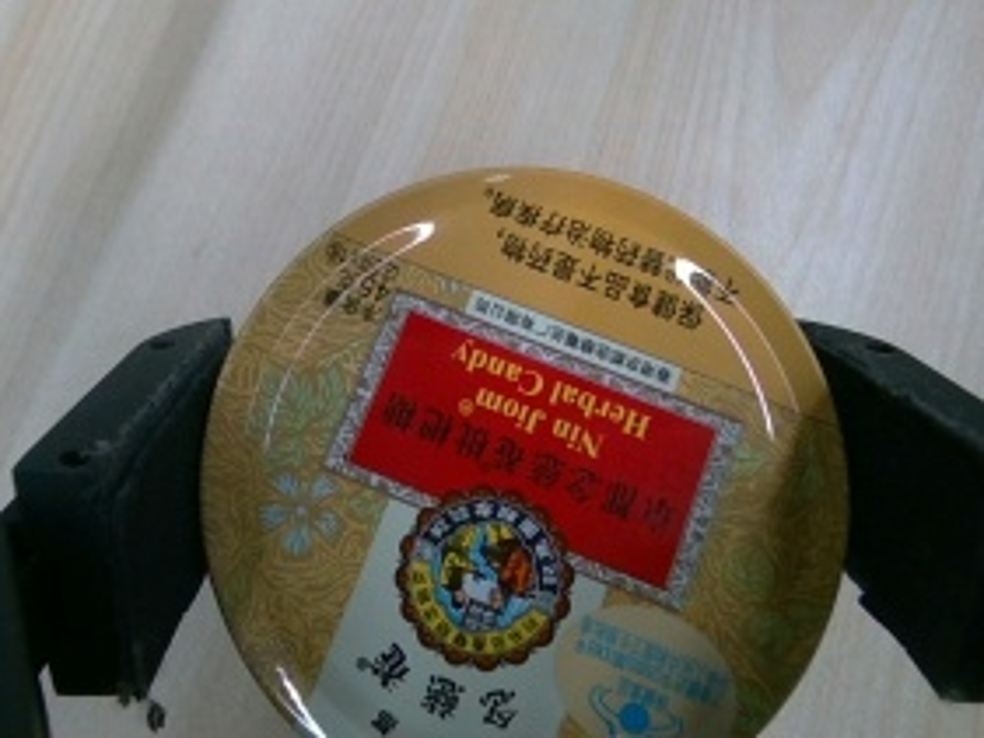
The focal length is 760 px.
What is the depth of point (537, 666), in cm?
7.5
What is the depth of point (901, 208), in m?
0.149
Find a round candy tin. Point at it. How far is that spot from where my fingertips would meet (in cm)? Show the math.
Where the fingertips would meet: at (506, 369), depth ≈ 11.4 cm
Round candy tin: at (527, 501), depth ≈ 7.7 cm
Ahead = object depth - fingertip depth = 7.7 - 11.4 = -3.7 cm
Right of the fingertips ≈ -0.1 cm
Down from the fingertips ≈ 1.1 cm
Distance = √(ahead² + right² + down²) = √((-3.7)² + (-0.1)² + 1.1²) = 3.9 cm
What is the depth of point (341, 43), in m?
0.154
